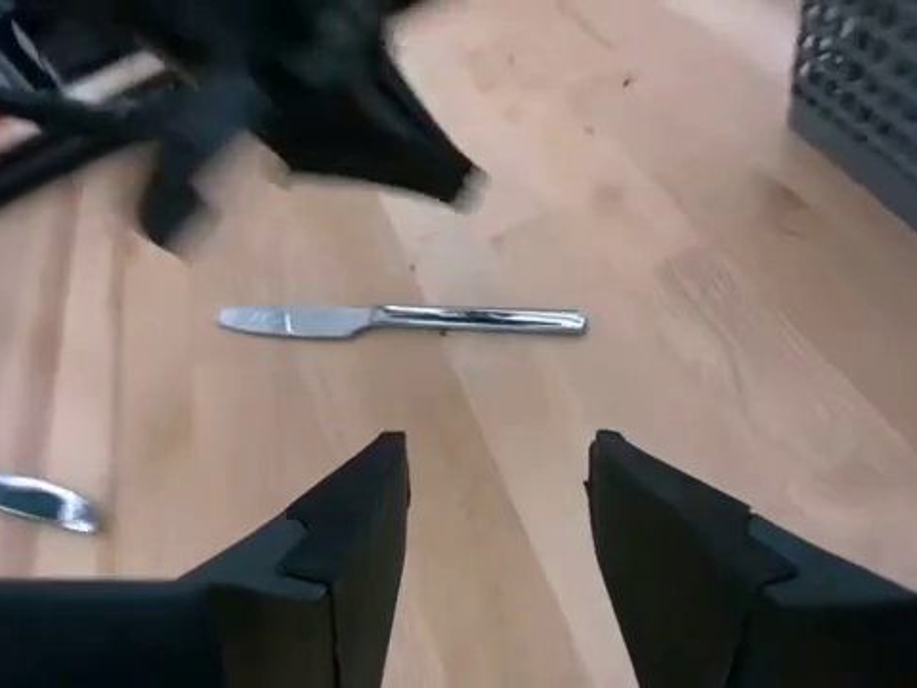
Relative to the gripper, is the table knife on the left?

yes

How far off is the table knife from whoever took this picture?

approximately 33 centimetres

